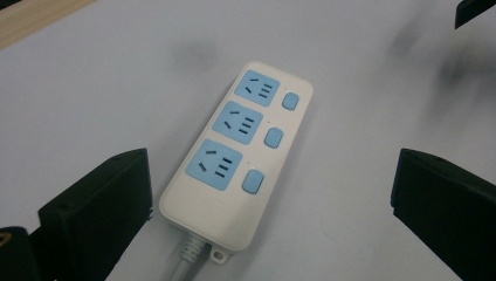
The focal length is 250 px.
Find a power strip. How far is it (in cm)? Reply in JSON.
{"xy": [218, 192], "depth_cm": 18.6}
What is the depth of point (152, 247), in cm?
19.2
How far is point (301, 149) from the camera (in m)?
0.24
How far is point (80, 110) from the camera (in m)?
0.24
